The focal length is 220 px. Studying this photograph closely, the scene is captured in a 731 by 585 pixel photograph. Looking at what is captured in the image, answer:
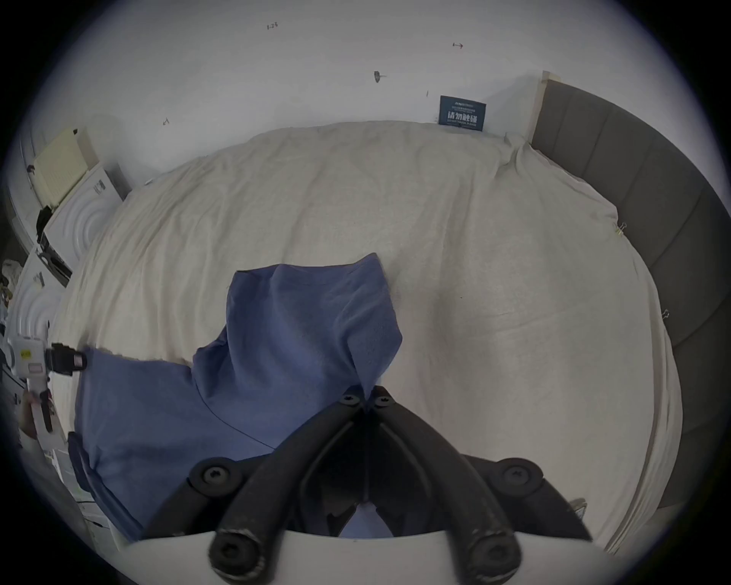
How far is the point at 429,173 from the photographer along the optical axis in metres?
0.33

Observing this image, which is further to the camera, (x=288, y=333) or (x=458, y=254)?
(x=458, y=254)

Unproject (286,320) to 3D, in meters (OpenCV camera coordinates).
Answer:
(-0.064, 0.023, 0.169)

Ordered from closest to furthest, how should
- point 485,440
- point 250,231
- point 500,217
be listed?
point 485,440 → point 500,217 → point 250,231

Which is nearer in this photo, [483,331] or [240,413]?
[240,413]

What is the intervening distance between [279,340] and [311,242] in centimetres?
13.0

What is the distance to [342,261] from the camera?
0.23m

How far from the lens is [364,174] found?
1.110 ft

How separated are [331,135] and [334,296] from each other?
0.55 meters

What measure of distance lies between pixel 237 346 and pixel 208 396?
0.06 meters

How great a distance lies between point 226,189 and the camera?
1.183ft

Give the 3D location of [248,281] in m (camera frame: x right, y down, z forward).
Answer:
(-0.120, -0.012, 0.201)

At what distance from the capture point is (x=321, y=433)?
0.07m

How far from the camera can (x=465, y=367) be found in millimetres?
159

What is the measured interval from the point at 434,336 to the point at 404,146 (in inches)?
17.43

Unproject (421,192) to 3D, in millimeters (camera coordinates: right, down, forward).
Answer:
(84, -150, 294)

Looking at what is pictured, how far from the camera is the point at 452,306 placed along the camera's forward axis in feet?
0.61

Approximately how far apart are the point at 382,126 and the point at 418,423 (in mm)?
730

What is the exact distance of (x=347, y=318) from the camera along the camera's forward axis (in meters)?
0.17

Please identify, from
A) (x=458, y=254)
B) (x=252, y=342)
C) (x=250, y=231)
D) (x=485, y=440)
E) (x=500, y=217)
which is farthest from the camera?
(x=250, y=231)

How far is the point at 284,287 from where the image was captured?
194mm

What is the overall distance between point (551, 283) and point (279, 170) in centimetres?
49.5
